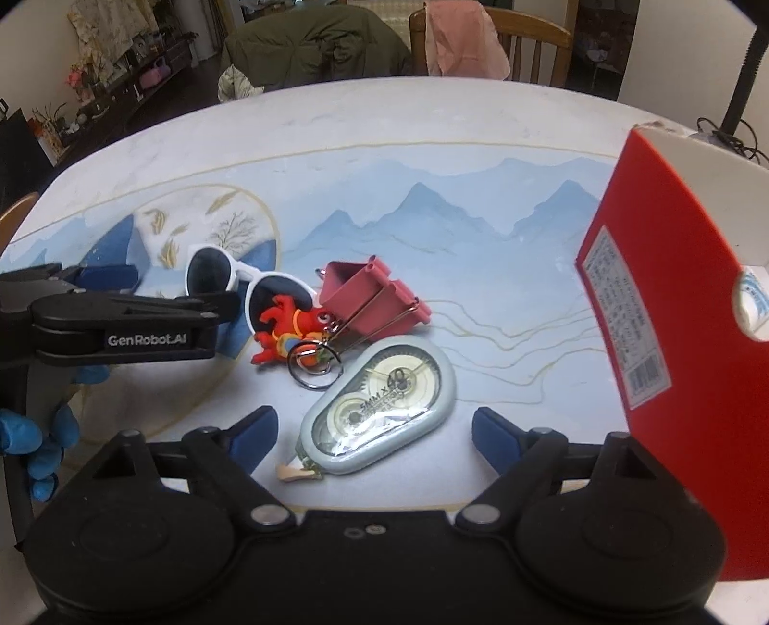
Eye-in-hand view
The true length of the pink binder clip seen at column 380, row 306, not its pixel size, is 5.2 cm.
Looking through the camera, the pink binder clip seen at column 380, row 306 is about 17.1 cm away.
